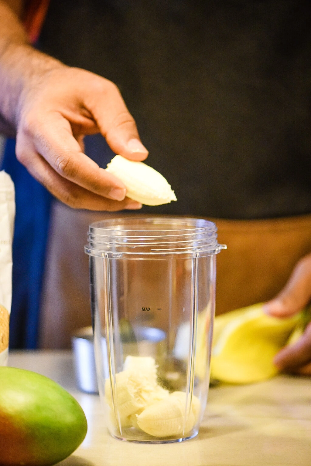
The clear plastic blender cup at (152, 323) — depth in centimetres? A rough figure will do. -> around 52 cm
Now find how far the spot at (88, 96) is from the clear plastic blender cup at (152, 323). I need it in centimetres. A rough figure will do. -> around 20 cm
Next, the distance between the spot at (133, 164) and the spot at (6, 224). I need it in centimetres. A rough figure will do. -> around 11 cm
What is the distance between the camera and the spot at (6, 224) in centimetres? A rough figure will do. -> around 53 cm
